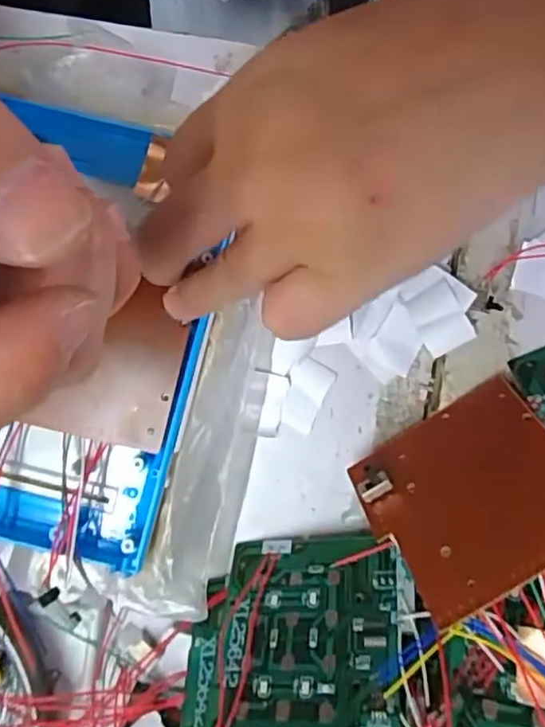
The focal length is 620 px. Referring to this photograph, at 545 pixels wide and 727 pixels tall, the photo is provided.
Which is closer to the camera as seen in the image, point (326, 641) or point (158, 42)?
point (326, 641)

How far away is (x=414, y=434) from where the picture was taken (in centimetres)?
26.0

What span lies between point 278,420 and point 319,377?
0.084 feet

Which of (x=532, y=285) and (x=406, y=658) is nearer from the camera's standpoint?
(x=406, y=658)

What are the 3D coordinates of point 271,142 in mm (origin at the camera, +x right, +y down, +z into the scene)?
(0, -61, 160)

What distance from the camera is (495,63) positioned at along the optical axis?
5.49 inches

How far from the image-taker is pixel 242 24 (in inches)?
12.85

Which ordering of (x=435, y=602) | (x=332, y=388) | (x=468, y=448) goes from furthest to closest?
(x=332, y=388) → (x=468, y=448) → (x=435, y=602)

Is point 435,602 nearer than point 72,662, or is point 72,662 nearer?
point 435,602

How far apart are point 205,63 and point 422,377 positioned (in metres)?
0.18

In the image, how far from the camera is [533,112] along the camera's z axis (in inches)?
5.57

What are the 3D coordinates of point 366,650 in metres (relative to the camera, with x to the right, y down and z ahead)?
(0.034, 0.096, 0.237)

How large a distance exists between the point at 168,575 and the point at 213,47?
0.23 metres

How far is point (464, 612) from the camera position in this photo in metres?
0.21

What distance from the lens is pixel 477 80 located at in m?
0.14

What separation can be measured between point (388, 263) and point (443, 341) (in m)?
0.10

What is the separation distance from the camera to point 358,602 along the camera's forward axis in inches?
9.82

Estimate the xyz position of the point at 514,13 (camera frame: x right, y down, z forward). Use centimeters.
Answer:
(6.0, -8.6, 13.7)

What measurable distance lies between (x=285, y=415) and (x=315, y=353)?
29mm

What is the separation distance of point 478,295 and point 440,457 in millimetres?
66

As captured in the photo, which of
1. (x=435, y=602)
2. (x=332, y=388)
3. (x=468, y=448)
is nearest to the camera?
(x=435, y=602)

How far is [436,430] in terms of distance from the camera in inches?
10.10

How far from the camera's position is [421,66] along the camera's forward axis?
0.15 m
